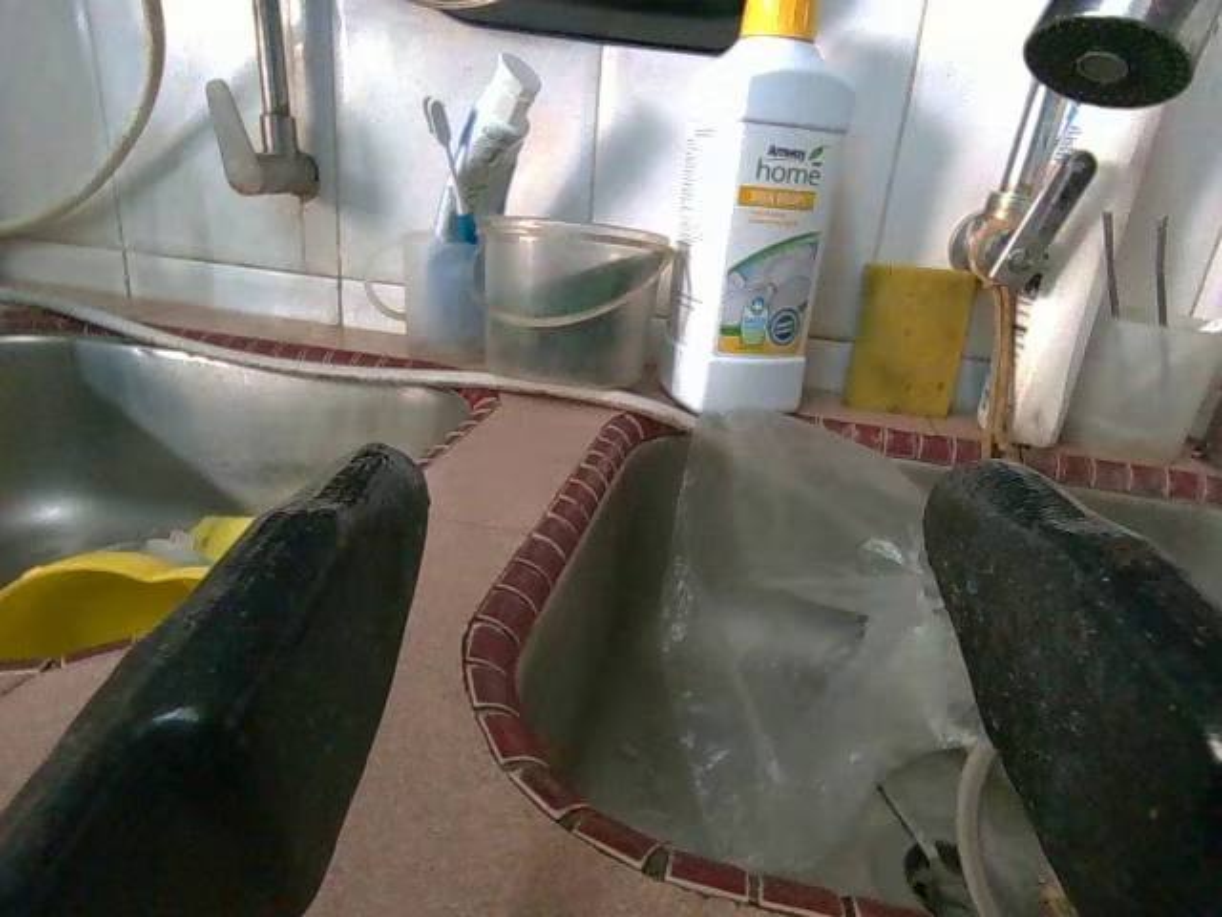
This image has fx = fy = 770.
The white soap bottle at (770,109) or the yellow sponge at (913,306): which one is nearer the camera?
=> The white soap bottle.
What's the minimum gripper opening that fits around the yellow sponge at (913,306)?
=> About 0.064 m.
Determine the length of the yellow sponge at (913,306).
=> About 0.090 m.
